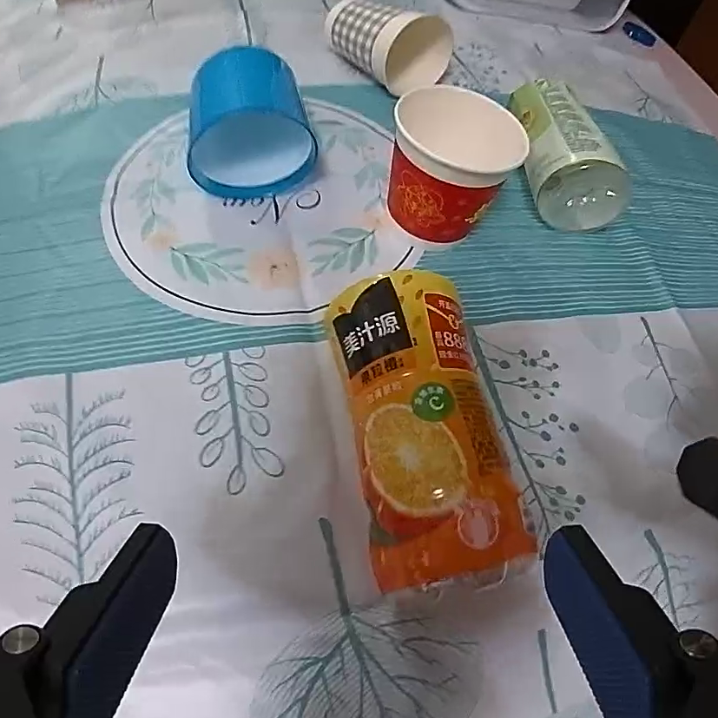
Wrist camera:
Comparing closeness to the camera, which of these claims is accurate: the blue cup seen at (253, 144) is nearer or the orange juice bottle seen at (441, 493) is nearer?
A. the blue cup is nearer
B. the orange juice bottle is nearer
B
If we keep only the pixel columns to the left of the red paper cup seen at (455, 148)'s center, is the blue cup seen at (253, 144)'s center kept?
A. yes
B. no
A
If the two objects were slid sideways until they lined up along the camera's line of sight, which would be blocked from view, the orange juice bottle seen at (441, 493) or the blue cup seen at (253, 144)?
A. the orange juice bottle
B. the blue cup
B
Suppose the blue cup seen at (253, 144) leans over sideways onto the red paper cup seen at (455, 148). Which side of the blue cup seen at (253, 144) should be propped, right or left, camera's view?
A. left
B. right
B
